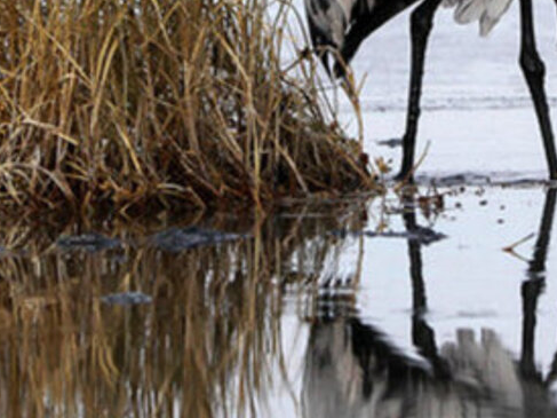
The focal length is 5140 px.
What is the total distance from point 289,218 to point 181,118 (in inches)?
20.0

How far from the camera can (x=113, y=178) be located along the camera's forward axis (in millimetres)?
17139

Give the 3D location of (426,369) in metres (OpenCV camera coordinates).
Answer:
(0.37, 0.40, 12.97)

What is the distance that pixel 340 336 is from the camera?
13827 millimetres

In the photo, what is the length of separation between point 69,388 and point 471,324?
1634mm

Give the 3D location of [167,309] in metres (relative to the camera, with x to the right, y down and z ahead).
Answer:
(-0.31, 0.28, 14.44)

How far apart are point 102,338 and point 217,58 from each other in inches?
155

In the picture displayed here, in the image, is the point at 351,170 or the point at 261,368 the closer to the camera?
the point at 261,368

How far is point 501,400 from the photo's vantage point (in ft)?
40.6

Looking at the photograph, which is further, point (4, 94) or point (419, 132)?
point (419, 132)

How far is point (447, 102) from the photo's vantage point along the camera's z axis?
22936 millimetres

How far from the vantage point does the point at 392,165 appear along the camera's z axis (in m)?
19.4

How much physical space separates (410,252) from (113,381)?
343 centimetres

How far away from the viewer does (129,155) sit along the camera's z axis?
1712 cm

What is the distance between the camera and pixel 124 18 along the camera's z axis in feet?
55.9

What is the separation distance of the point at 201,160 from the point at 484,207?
1.09 meters

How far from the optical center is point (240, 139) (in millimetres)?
17529

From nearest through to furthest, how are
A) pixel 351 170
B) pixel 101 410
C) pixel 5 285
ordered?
pixel 101 410, pixel 5 285, pixel 351 170

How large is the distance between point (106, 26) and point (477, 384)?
4557 millimetres

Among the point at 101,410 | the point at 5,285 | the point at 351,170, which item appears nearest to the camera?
the point at 101,410

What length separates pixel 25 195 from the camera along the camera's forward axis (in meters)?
17.1

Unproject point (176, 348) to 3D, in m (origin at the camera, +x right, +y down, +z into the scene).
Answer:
(-0.27, 0.37, 13.54)
